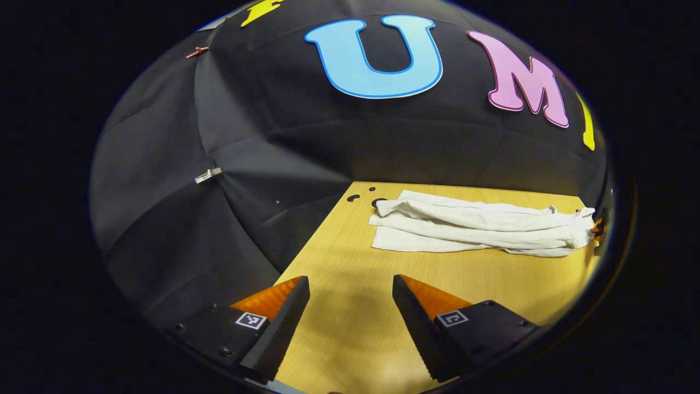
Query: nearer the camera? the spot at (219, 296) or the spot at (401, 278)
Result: spot at (401, 278)
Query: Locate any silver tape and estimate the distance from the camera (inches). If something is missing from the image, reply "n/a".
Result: n/a
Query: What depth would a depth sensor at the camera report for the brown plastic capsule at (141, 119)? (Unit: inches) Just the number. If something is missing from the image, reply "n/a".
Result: n/a
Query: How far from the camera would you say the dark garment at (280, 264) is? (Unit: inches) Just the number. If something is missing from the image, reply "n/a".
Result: n/a
